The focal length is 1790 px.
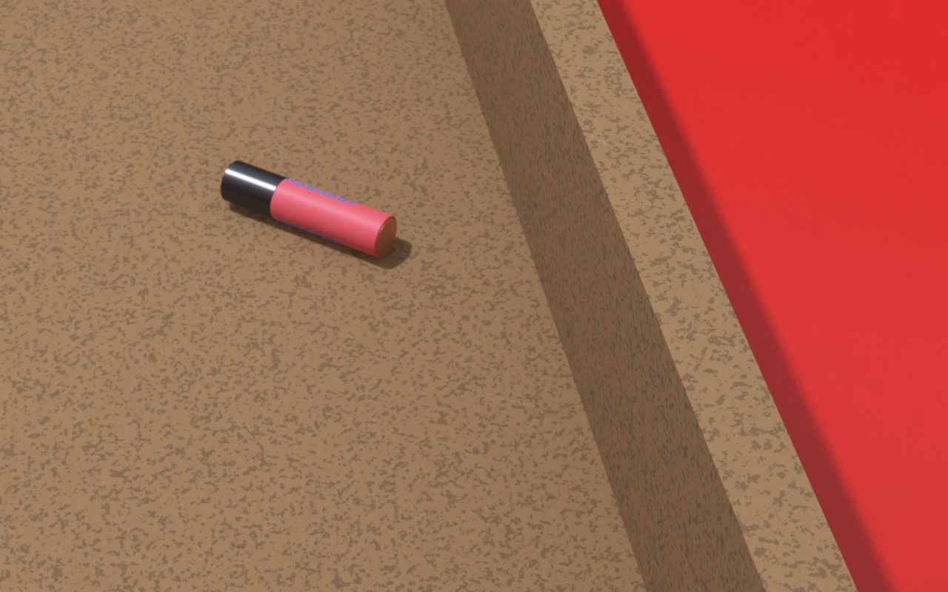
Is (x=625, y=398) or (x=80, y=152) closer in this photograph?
(x=625, y=398)

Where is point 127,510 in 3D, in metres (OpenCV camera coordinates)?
(-0.073, 0.045, 0.374)

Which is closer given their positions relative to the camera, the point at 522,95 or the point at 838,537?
the point at 838,537

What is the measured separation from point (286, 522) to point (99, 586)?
0.04 metres

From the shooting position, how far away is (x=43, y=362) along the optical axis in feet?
1.32

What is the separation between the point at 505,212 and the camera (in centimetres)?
43.6

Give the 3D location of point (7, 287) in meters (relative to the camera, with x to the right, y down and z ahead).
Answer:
(-0.110, -0.002, 0.420)

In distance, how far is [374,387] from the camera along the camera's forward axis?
1.302ft

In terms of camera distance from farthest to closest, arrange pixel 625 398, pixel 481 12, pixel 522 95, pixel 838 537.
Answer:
pixel 481 12 > pixel 522 95 > pixel 838 537 > pixel 625 398

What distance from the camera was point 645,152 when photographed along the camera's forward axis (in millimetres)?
342

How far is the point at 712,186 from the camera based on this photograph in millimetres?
445

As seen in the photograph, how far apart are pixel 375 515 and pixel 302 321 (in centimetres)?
5.9

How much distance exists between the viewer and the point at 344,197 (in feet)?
1.44

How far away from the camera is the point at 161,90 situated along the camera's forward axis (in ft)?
1.54

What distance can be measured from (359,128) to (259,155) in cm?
2.7

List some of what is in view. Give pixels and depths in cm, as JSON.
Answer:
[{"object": "battery", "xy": [309, 209], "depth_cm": 42.4}]

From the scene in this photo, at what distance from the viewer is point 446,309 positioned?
1.356ft

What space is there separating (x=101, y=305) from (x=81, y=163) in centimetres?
5.1
